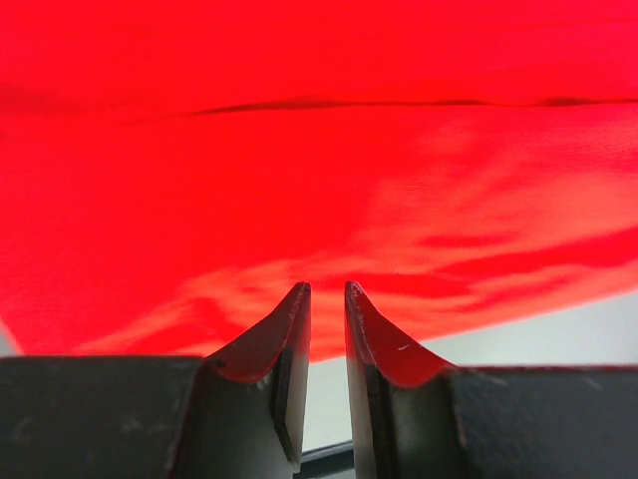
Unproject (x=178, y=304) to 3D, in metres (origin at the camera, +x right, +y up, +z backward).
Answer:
(-0.063, -0.028, -0.169)

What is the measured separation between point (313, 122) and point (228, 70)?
0.032 metres

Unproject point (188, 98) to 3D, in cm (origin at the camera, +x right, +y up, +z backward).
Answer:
(-4.2, 4.4, -12.0)

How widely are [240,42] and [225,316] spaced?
0.115 m

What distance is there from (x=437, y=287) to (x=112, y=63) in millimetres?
168

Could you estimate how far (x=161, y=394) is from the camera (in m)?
0.032

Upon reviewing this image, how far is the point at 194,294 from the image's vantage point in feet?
0.550

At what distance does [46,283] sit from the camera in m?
0.147

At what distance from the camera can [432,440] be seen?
1.43 inches

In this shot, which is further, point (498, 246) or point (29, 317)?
point (498, 246)

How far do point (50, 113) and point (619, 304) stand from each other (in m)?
0.333

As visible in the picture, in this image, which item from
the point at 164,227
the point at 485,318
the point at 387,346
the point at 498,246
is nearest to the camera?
the point at 387,346

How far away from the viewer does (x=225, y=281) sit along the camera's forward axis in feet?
0.550

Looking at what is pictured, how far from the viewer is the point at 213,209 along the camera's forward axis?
144 mm

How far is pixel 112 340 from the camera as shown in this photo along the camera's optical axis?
0.562 ft

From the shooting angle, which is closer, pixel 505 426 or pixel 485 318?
pixel 505 426

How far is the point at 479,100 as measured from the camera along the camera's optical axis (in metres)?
0.147

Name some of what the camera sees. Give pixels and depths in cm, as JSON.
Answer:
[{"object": "red cloth", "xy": [319, 150], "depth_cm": 14.2}]
